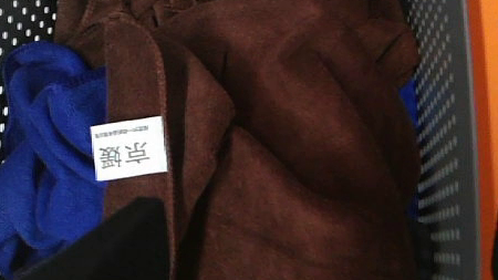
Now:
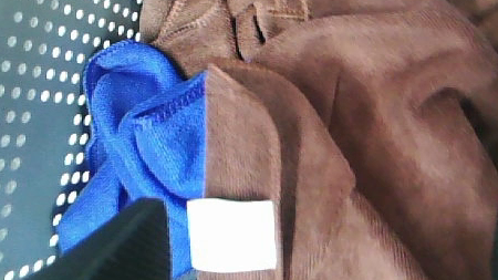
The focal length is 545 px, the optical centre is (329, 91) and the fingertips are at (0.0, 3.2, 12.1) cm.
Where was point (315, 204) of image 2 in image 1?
[201, 123]
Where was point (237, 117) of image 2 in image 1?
[130, 54]
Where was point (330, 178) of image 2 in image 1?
[212, 103]
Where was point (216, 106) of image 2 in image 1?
[114, 50]
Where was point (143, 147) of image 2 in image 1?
[54, 111]
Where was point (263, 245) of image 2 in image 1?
[155, 153]
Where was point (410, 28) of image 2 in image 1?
[274, 1]
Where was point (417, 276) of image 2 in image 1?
[292, 181]
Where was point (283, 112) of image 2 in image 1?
[173, 59]
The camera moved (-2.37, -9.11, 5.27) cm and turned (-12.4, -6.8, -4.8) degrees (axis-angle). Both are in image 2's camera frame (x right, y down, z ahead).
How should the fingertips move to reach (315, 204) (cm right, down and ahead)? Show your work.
Same point in image 1: (201, 123)
Lens distortion: small
Corrected for the turn = (201, 123) rotated by (12.4, 6.8, 4.8) degrees = (269, -3)
Parallax in y = -3 - 204 = -207 px
Pixels from centre = -3 - 91 = -94 px
Depth = (focal length * move down - pixels from centre * move ahead) / parallax = (545 * (-9.11) - (-94) * 5.27) / (-207) = (-4964.95 - (-495.38)) / (-207) = -4469.57 / (-207) = 21.6 cm
Right of the camera = (x - centre x) * depth / focal length = (315 - 329) * 21.6 / 545 = -0.6 cm
Down from the camera = (y - centre y) * depth / focal length = (204 - 91) * 21.6 / 545 = 4.5 cm
Offset = (right, down, depth) - fingertips = (-0.6, 4.5, 21.6) - (0.0, 3.2, 12.1) = (-0.6, 1.3, 9.5) cm
Between the fingers? no
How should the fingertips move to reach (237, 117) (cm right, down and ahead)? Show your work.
Same point in image 1: (130, 54)
Lens distortion: small
Corrected for the turn = (130, 54) rotated by (12.4, 6.8, 4.8) degrees = (203, -79)
Parallax in y = -79 - 117 = -196 px
Pixels from centre = -79 - 91 = -170 px
Depth = (focal length * move down - pixels from centre * move ahead) / parallax = (545 * (-9.11) - (-170) * 5.27) / (-196) = (-4964.95 - (-895.9)) / (-196) = -4069.05 / (-196) = 20.8 cm
Right of the camera = (x - centre x) * depth / focal length = (237 - 329) * 20.8 / 545 = -3.5 cm
Down from the camera = (y - centre y) * depth / focal length = (117 - 91) * 20.8 / 545 = 1.0 cm
Offset = (right, down, depth) - fingertips = (-3.5, 1.0, 20.8) - (0.0, 3.2, 12.1) = (-3.5, -2.2, 8.7) cm
Between the fingers? no
